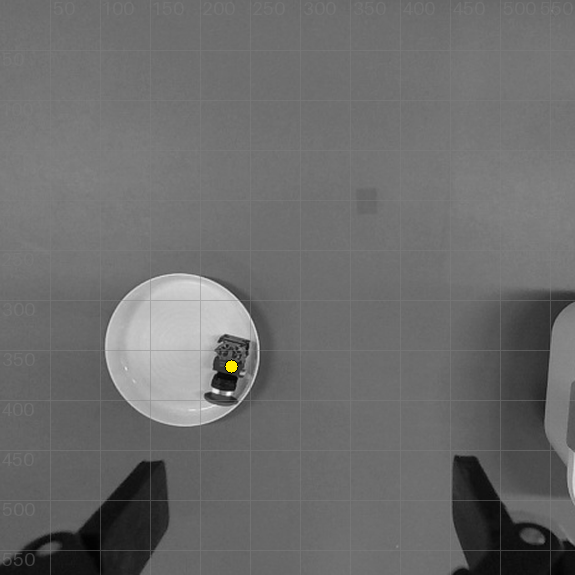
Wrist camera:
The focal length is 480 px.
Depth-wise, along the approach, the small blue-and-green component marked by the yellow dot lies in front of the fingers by thirty-nine centimetres.
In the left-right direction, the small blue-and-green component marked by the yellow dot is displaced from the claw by twelve centimetres left.
